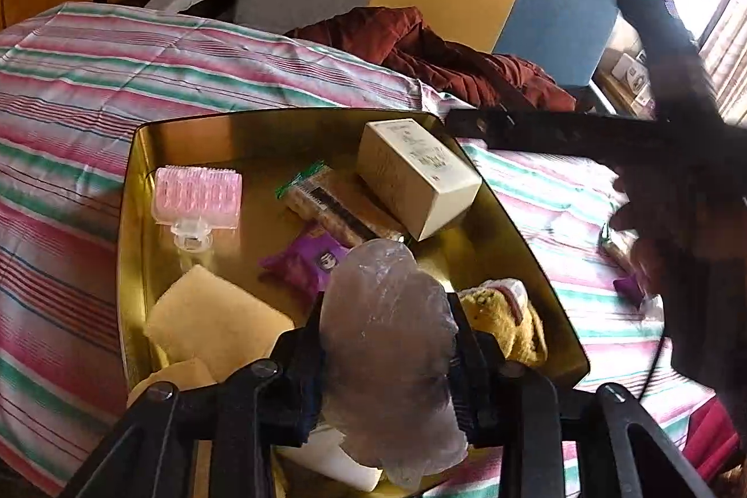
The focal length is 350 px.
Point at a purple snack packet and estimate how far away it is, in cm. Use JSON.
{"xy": [307, 264], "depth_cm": 21.8}
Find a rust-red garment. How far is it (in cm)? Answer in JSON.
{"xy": [395, 39], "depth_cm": 56.8}
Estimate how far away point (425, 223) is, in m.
0.277
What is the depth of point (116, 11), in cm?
39.2
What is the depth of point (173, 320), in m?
0.157
